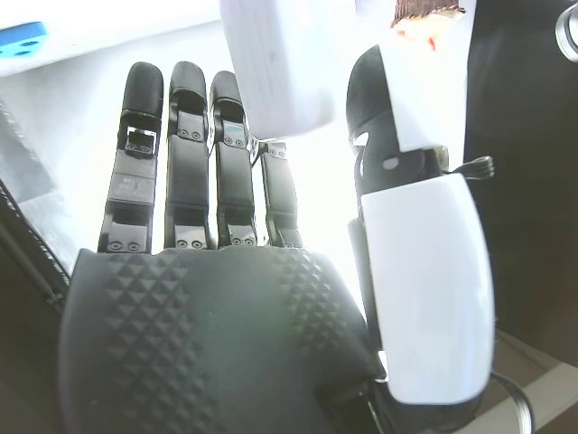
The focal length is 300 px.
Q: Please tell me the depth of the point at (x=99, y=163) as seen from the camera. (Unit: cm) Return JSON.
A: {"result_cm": 37.9}
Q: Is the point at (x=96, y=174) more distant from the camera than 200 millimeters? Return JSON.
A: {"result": true}
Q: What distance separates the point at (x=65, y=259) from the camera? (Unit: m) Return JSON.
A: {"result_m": 0.395}
